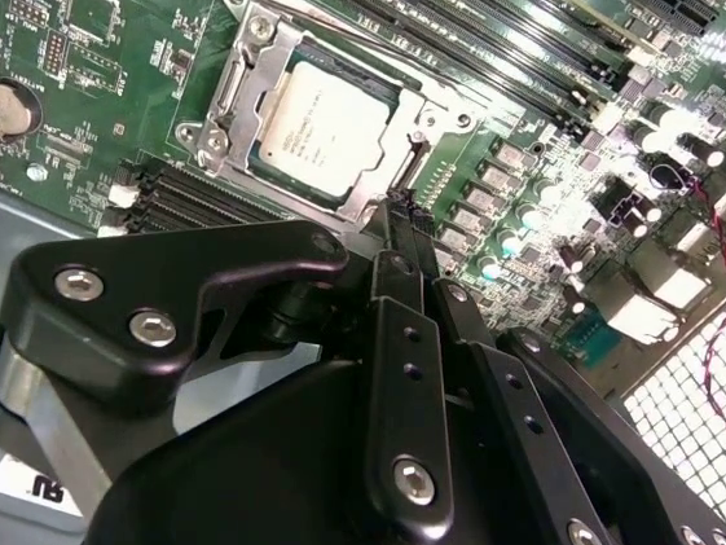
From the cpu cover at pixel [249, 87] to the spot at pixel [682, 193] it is 16.6 centimeters.
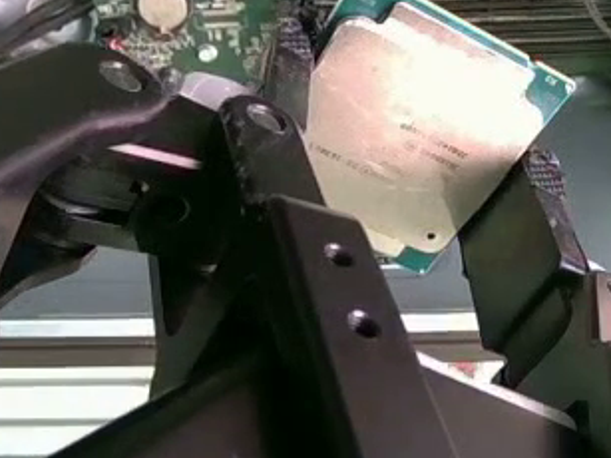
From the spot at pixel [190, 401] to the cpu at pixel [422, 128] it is 8.4 centimeters.
